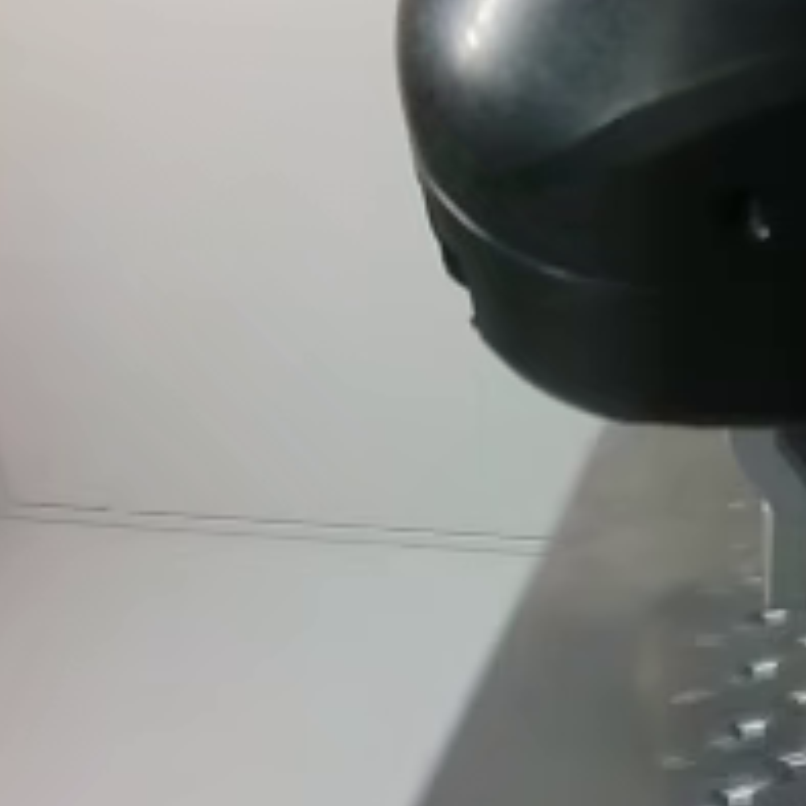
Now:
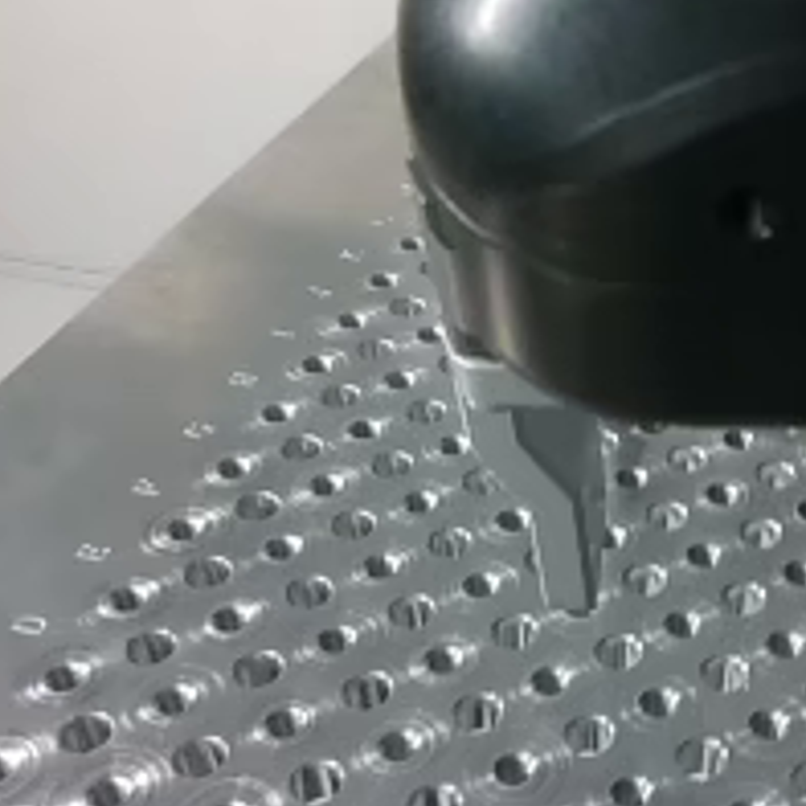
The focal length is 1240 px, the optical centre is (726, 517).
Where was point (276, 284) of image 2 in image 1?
[688, 539]
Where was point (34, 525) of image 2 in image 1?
out of view
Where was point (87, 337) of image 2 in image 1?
[545, 610]
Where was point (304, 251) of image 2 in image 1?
[697, 504]
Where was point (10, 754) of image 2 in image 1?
out of view
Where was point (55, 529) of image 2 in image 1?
out of view
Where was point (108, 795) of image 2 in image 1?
out of view
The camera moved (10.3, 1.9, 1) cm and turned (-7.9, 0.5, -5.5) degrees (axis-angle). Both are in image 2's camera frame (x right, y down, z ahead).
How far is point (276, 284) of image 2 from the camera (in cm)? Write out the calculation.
In image 1: (688, 539)
Lens distortion: small
Corrected for the turn = (688, 539) rotated by (7.9, -0.5, 5.5) degrees = (683, 363)
Parallax in x = 683 - 276 = 407 px
Pixels from centre = 683 - 726 = -43 px
Depth = (focal length · move right - pixels from centre · move ahead) / parallax = (1240 · 10.3 - (-43) · 1) / 407 = (12772 - (-43)) / 407 = 12815 / 407 = 31.5 cm
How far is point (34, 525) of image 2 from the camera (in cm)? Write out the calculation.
In image 1: out of view, so can't triangulate
Estimated depth ≈ 24.3 cm
